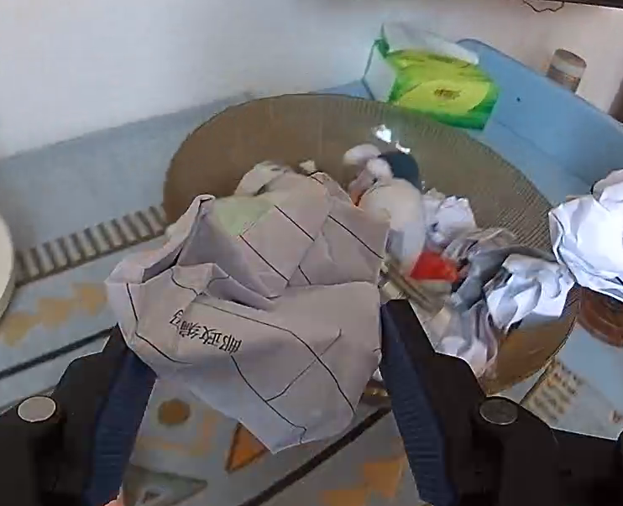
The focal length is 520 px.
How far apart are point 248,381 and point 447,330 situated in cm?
16.1

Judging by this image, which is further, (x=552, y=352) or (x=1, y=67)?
(x=1, y=67)

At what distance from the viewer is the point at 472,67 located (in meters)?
0.56

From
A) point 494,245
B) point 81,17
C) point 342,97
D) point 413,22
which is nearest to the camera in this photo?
point 494,245

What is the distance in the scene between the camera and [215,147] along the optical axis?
332 millimetres

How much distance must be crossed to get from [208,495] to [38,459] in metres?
0.19

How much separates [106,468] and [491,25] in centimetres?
82.0

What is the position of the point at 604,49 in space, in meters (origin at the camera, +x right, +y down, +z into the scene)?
(0.859, -0.541, 1.224)

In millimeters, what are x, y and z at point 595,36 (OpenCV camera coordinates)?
(751, -523, 1103)

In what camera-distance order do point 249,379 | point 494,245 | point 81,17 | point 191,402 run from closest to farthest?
point 249,379, point 191,402, point 494,245, point 81,17

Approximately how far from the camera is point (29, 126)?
361 mm

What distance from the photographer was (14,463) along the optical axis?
0.06 m

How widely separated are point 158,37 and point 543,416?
0.41 metres

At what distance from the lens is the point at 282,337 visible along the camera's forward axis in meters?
0.10

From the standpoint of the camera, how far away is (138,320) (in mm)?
94

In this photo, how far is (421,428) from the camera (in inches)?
3.34

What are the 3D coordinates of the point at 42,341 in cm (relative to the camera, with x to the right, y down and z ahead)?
(-15.4, 5.6, 26.9)

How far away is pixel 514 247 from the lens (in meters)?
0.29

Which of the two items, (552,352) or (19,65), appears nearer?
(552,352)

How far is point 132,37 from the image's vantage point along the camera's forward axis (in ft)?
1.22

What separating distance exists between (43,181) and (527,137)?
0.54 meters

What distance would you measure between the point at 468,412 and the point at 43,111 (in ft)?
1.29

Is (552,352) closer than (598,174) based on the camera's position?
Yes
